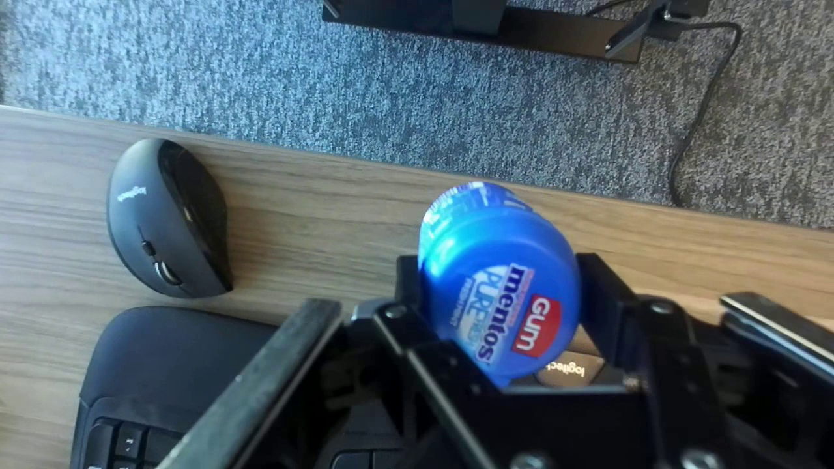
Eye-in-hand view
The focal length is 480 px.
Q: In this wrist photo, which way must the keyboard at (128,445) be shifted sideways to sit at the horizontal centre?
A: right
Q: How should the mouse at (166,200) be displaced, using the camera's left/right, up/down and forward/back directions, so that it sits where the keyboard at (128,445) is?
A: left 39mm, down 154mm, forward 30mm
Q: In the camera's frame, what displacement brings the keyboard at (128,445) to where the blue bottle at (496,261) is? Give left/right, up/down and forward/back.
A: right 208mm, up 127mm, back 162mm
